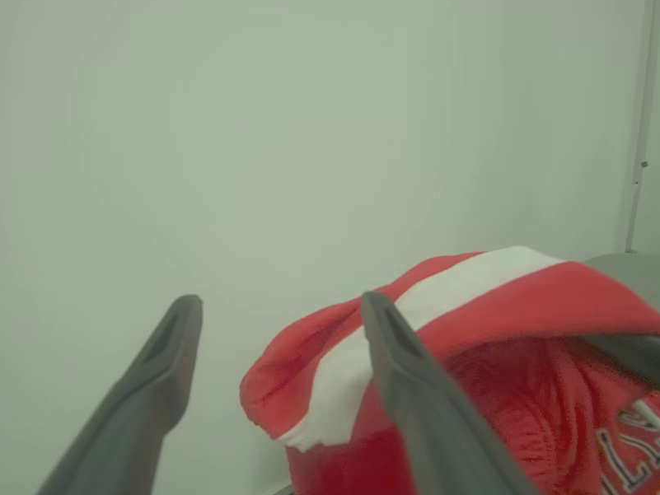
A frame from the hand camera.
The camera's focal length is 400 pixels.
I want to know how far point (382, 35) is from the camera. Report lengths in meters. I'd say 0.707 m.
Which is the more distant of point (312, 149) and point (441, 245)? Farther: point (441, 245)
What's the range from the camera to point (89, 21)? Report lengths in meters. It's about 0.432 m away.
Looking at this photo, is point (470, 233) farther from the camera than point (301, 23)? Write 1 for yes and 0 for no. 1
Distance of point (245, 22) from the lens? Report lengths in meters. It's 0.553 m away.
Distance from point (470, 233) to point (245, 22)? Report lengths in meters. It's about 0.714 m.
